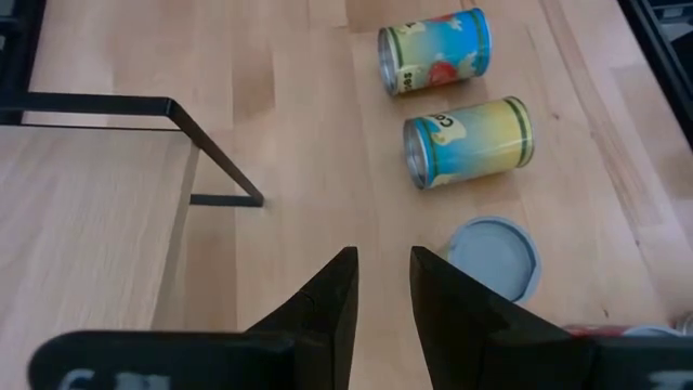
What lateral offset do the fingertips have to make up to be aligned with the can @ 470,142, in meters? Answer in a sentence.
For the fingers to line up with the can @ 470,142, the hand should shift 0.092 meters to the right.
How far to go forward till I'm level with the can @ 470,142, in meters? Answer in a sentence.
Depth-wise, along the approach, the can @ 470,142 lies in front of the fingers by 0.201 meters.
